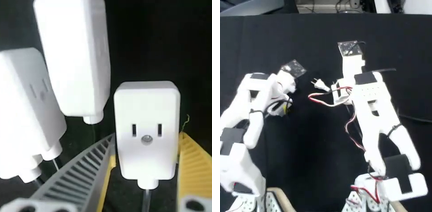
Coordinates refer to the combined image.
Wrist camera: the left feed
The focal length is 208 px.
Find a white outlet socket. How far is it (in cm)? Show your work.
Position in the image: (146, 119)
Edge pixels: (116, 140), (178, 140)
Apparent size = 178 − 116 = 62 px
True size ≈ 3.2 cm
Distance from the camera = focal length × true size ÷ apparent size = 208 × 3.2 ÷ 62 = 10.7 cm
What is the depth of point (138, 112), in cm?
10.3
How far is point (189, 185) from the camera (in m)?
0.089
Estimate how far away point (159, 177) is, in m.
0.117
